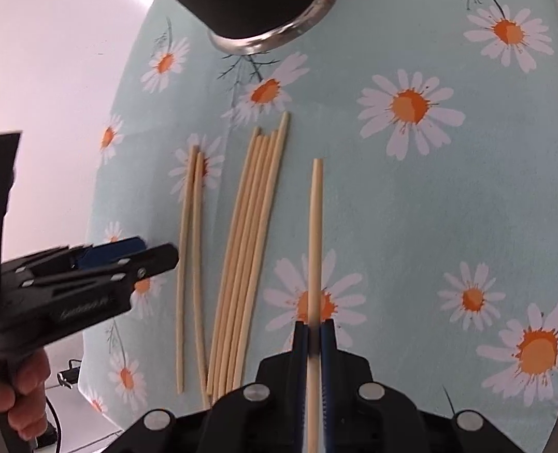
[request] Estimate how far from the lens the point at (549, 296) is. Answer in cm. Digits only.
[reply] 12.2
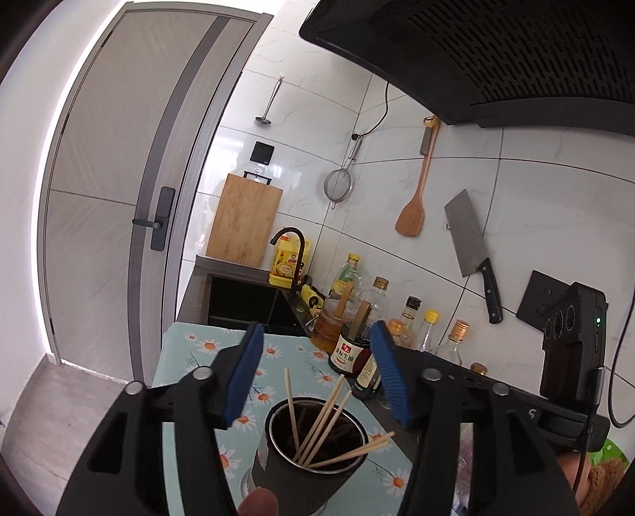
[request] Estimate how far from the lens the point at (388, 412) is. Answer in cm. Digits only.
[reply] 46.6
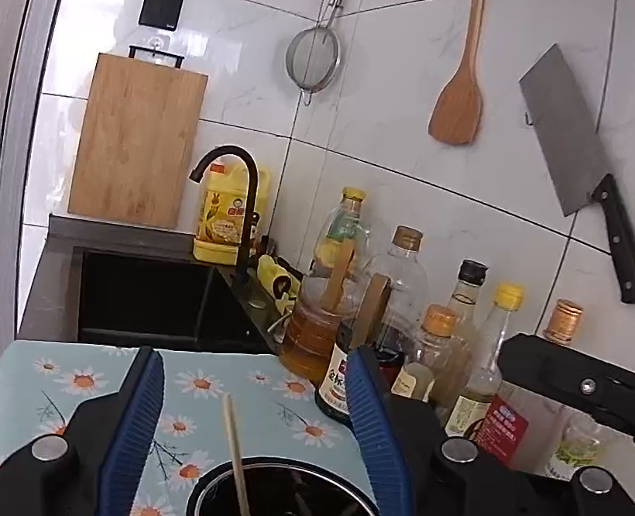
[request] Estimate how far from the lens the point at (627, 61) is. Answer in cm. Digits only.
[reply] 39.6
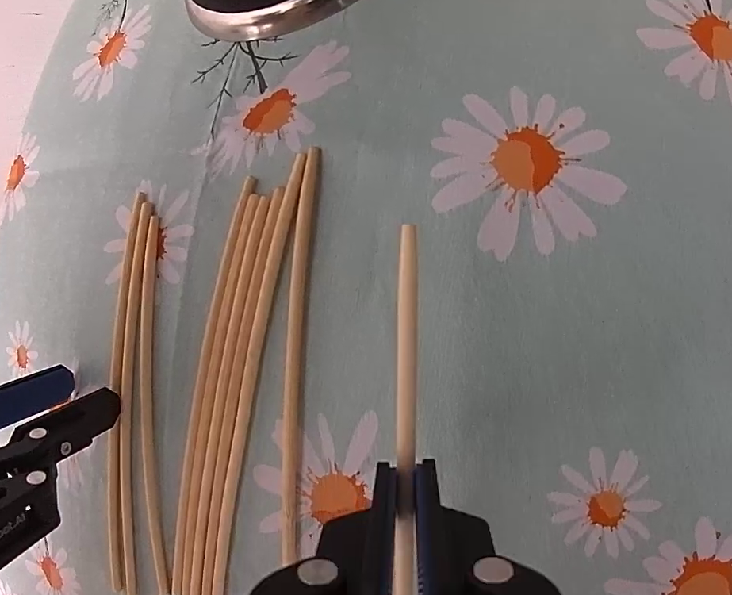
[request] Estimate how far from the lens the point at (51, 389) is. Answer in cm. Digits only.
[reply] 19.0
